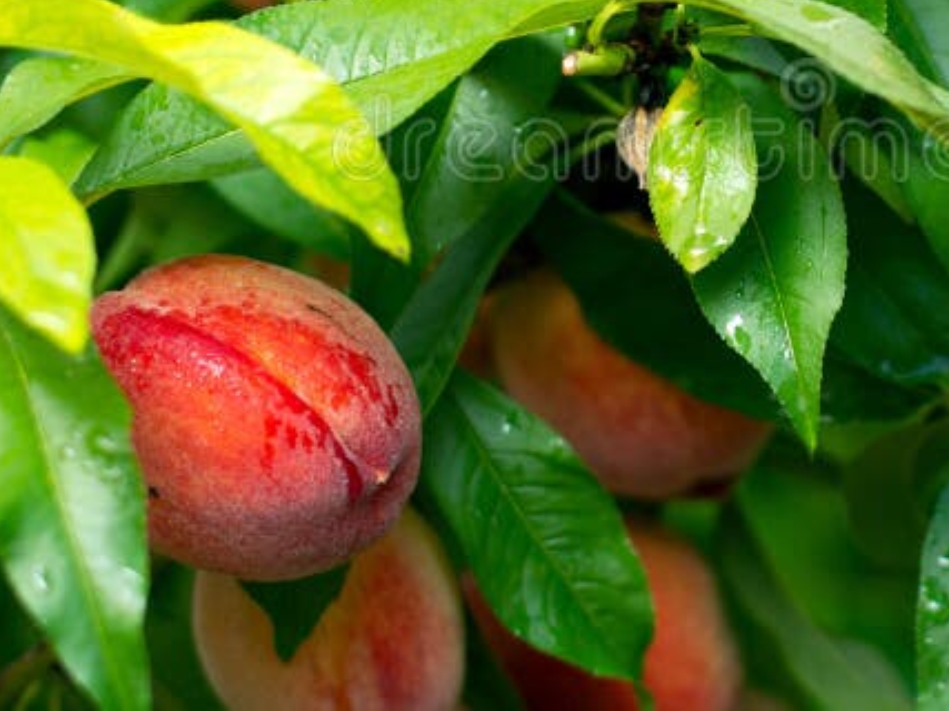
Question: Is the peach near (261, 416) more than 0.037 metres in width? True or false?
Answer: true

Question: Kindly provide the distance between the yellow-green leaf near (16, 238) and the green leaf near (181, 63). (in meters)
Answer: 0.043 metres

